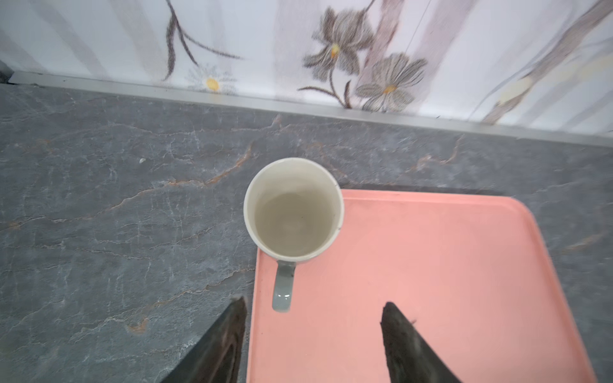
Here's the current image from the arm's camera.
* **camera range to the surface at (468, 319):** 25 centimeters.
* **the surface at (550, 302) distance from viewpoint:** 27 centimeters.
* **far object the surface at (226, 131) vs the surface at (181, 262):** The surface at (226, 131).
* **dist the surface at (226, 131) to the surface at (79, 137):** 19 centimeters.
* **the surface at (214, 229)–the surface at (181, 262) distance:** 5 centimeters.
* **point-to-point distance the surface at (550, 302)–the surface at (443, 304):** 15 centimeters.
